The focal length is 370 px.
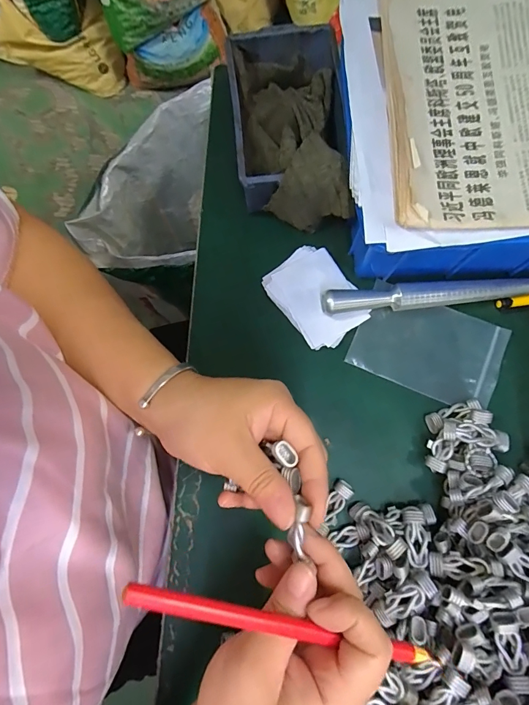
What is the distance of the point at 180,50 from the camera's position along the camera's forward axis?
1.103 metres

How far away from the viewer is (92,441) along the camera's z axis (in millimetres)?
226

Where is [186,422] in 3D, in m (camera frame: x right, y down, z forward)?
(-0.045, 0.041, 0.215)

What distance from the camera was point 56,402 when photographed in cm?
20.5

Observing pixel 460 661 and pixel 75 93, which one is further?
pixel 75 93

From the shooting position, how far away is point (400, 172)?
9.53 inches

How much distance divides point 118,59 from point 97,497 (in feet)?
4.892

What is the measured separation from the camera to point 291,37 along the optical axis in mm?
320

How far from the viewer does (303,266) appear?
0.325 metres

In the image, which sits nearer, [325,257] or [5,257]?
[5,257]

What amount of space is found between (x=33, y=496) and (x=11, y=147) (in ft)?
5.238

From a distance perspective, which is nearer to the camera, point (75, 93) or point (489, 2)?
point (489, 2)

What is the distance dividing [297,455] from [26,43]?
1736mm

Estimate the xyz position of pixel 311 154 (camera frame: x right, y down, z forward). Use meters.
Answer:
(0.037, -0.156, 0.292)

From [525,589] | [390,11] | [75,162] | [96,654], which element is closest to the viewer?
[96,654]

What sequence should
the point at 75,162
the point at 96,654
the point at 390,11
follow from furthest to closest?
the point at 75,162, the point at 390,11, the point at 96,654

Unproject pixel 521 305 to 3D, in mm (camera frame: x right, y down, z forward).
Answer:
(221, -41, 320)

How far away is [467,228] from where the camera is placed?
0.242 m

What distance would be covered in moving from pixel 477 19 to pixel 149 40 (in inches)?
46.76

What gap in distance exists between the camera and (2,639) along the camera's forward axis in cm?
17.4

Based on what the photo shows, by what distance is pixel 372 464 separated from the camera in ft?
1.010

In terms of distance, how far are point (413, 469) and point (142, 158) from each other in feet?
1.786

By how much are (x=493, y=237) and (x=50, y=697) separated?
1.161 feet
